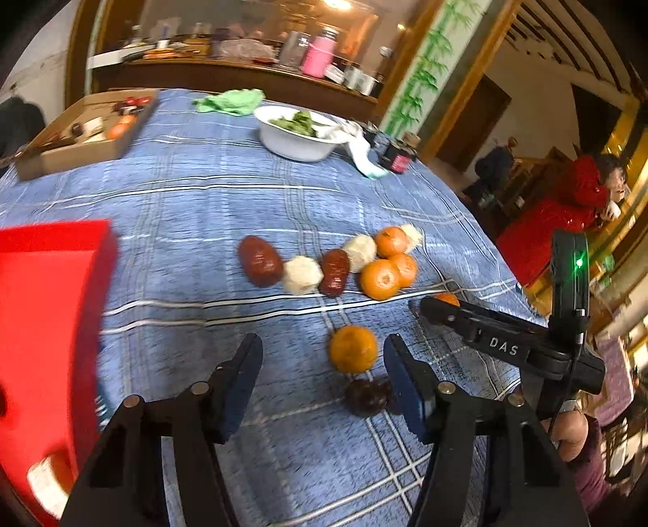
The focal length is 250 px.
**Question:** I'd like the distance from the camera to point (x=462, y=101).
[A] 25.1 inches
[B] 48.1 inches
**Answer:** A

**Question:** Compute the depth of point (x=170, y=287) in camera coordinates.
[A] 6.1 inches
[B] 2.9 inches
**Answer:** A

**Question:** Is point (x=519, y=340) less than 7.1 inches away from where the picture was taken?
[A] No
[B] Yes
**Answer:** B

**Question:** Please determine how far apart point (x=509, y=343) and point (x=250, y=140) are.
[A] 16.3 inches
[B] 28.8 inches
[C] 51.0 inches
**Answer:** A

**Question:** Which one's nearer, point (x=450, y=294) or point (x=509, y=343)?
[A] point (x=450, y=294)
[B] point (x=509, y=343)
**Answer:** B

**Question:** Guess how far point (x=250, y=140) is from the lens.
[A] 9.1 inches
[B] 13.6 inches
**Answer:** B

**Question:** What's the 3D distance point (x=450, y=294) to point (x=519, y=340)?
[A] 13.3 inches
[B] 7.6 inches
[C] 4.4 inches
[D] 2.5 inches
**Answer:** C

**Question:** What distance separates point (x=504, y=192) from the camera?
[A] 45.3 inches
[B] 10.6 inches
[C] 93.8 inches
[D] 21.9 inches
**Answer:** C

